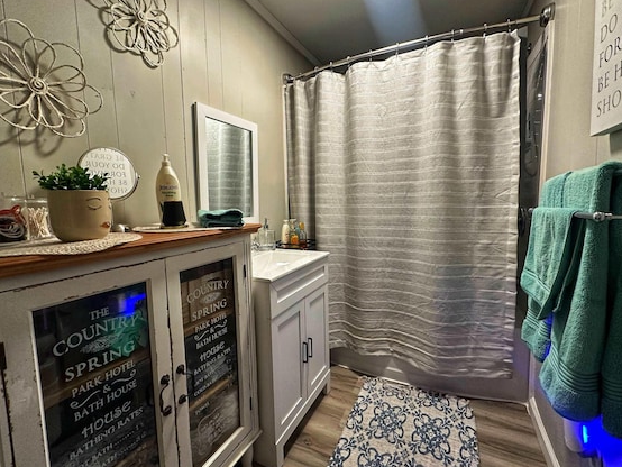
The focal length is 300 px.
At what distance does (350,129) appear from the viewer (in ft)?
6.18

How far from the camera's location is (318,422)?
1604 mm

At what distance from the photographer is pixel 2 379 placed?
0.56 m

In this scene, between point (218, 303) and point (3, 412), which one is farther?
point (218, 303)

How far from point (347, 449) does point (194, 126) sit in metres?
1.70

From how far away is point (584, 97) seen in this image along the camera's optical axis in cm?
106

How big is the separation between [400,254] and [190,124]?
136 centimetres

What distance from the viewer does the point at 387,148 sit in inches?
70.3

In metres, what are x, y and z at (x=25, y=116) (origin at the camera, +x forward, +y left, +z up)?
(0.86, 0.86, 0.35)

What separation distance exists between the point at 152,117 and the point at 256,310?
922 millimetres

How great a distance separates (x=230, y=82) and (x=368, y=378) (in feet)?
6.60

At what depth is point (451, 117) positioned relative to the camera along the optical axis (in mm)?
1611

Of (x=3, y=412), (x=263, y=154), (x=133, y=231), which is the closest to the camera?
(x=3, y=412)

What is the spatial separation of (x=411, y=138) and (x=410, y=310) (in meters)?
1.02

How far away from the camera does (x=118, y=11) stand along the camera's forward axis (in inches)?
42.4

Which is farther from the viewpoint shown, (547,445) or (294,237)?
(294,237)

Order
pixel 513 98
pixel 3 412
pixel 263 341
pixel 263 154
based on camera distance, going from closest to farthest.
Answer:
1. pixel 3 412
2. pixel 263 341
3. pixel 513 98
4. pixel 263 154

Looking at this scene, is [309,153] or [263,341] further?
[309,153]

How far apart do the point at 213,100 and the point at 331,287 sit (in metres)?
1.35

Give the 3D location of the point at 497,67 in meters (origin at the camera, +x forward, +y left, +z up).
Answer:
(1.53, -0.96, 0.85)

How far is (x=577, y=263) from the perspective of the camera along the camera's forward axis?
80 cm

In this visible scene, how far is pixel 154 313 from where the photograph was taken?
2.77ft

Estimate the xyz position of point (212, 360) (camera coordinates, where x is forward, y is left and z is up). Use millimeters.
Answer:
(1113, 372, -479)
